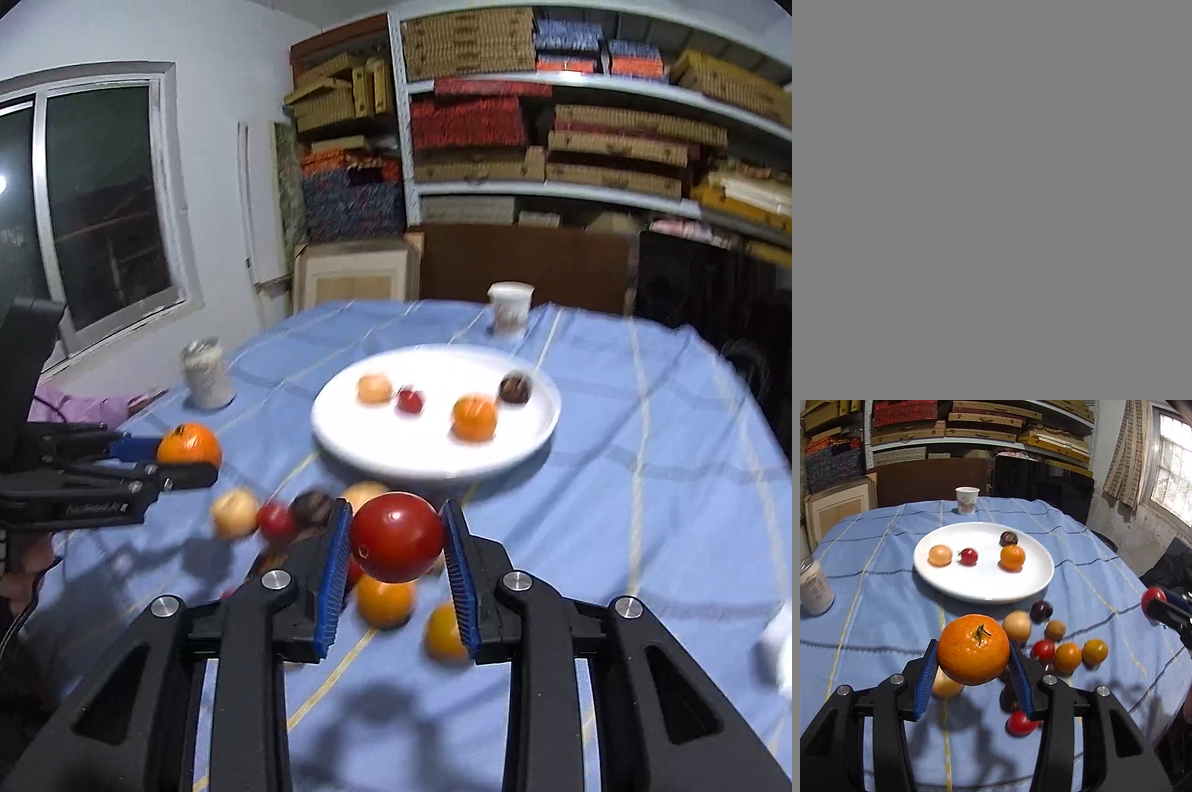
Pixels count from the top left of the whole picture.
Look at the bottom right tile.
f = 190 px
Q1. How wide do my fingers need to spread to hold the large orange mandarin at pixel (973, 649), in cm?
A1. approx. 4.4 cm

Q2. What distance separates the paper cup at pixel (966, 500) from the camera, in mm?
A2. approx. 511 mm

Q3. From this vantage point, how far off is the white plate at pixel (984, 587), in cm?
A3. approx. 30.2 cm

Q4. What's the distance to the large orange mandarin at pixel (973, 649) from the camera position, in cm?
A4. approx. 9.6 cm

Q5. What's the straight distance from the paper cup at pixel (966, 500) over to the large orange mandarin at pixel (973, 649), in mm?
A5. approx. 529 mm

